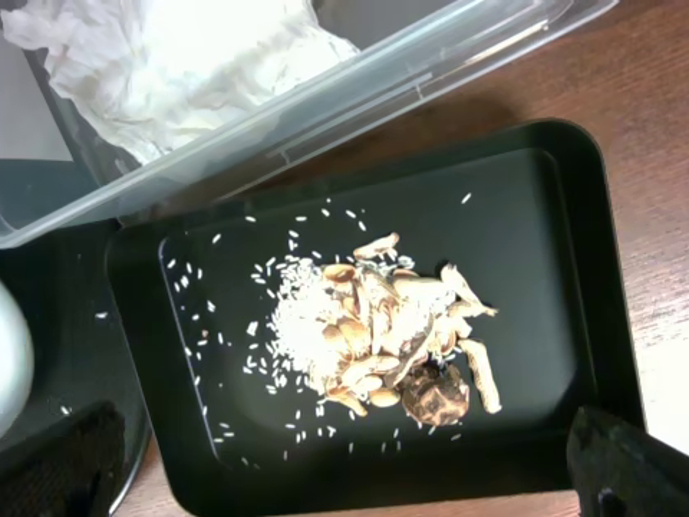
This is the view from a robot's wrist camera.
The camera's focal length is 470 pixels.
(1) the depth at the spot at pixel (490, 493)?
(A) 10.5 in
(B) 5.4 in
Solution: A
(2) Tell me if the spot at pixel (119, 319) is farther away than the spot at pixel (537, 188).
(A) Yes
(B) No
Solution: A
(3) What is the distance between the camera and the spot at pixel (412, 289)?
(A) 59.5 in
(B) 19.1 in
(C) 33.7 in
(D) 10.8 in
Solution: D
(4) How far from the camera would you say the spot at pixel (325, 233) is?
(A) 22.1 in
(B) 11.2 in
(C) 43.6 in
Solution: B
(5) I'd like the distance from the camera to the spot at pixel (526, 467).
(A) 17.6 in
(B) 4.0 in
(C) 6.5 in
(D) 10.7 in
Solution: D
(6) Does the spot at pixel (503, 49) lie beyond 4.6 in of the camera?
(A) Yes
(B) No
Solution: A
